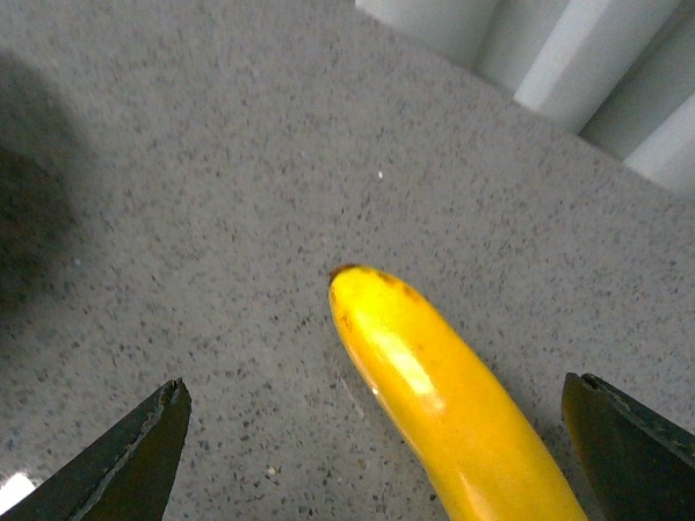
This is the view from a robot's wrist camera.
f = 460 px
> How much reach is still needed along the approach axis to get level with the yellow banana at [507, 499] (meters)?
0.010 m.
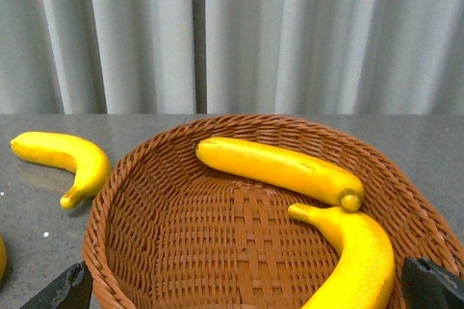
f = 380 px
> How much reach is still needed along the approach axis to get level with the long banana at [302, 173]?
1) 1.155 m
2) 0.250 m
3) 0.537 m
2)
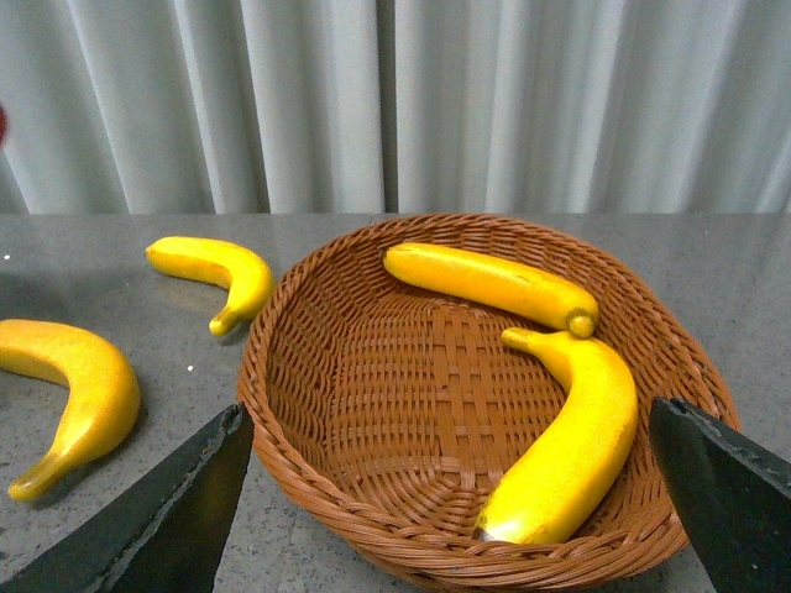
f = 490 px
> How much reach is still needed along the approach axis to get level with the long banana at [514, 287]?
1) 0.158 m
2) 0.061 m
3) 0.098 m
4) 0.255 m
4)
